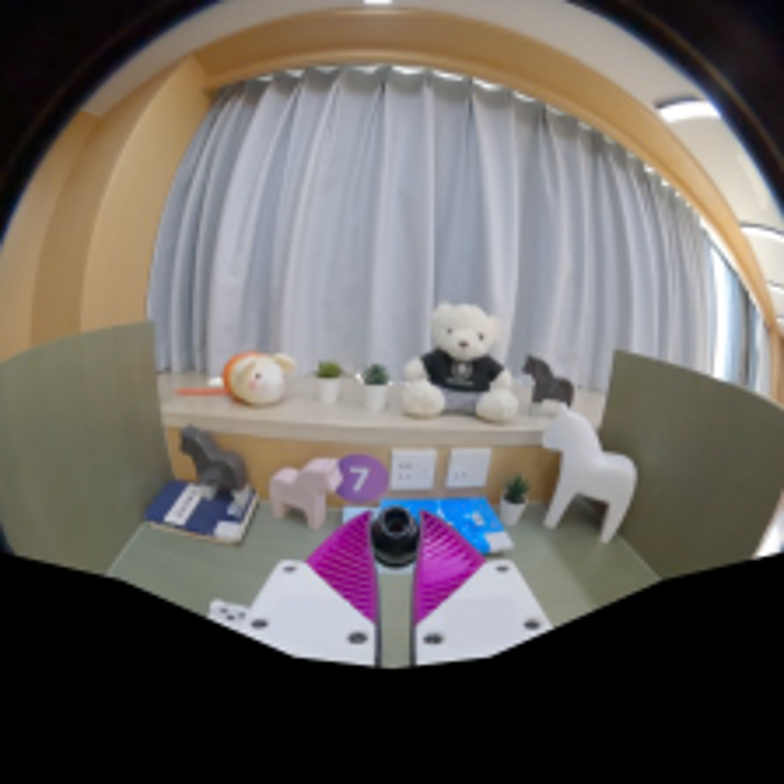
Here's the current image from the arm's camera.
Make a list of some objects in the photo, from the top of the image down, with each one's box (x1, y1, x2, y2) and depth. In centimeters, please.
- white teddy bear: [402, 304, 518, 424]; 64.0 cm
- white orange plush toy: [178, 354, 294, 406]; 58.0 cm
- dark gray horse figurine: [522, 357, 574, 406]; 65.8 cm
- small potted plant: [315, 360, 343, 402]; 67.1 cm
- small potted plant: [360, 364, 388, 413]; 64.3 cm
- white horse figurine: [542, 406, 637, 542]; 49.8 cm
- dark gray horse figurine: [182, 424, 248, 494]; 49.1 cm
- white wall socket: [444, 448, 490, 486]; 60.5 cm
- white wall socket: [388, 448, 438, 490]; 59.3 cm
- purple round sign: [336, 455, 388, 504]; 59.2 cm
- pink horse figurine: [270, 458, 343, 528]; 50.6 cm
- small potted plant: [500, 476, 528, 525]; 58.0 cm
- blue book: [144, 480, 259, 542]; 47.1 cm
- blue book: [378, 497, 514, 556]; 55.4 cm

